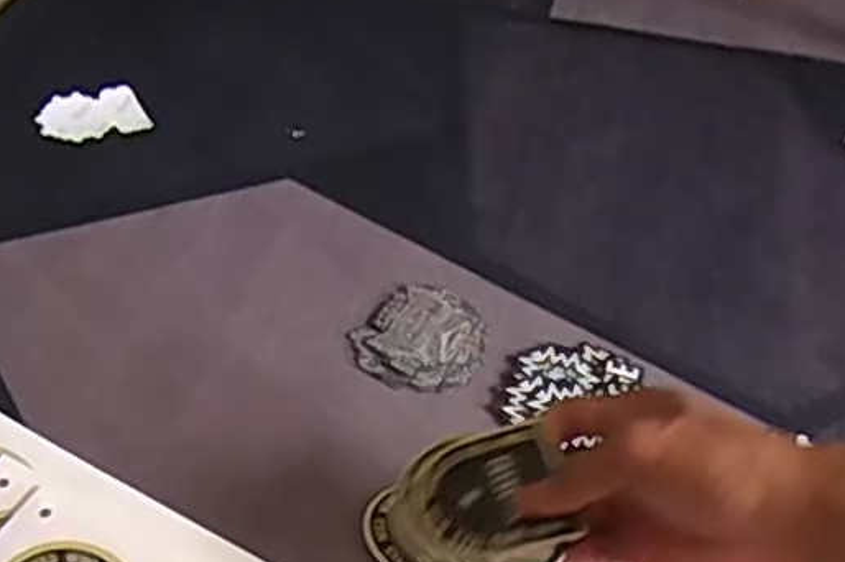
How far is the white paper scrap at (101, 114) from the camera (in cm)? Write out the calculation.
Opposite edges: (35, 125), (143, 107)
True size ≈ 7.8 cm
Apparent size = √((143 - 35)² + (125 - 107)²) = 109 px
Focal length ≈ 970 px
Distance from the camera = focal length × true size / apparent size = 970 × 7.8 / 109 = 69.4 cm
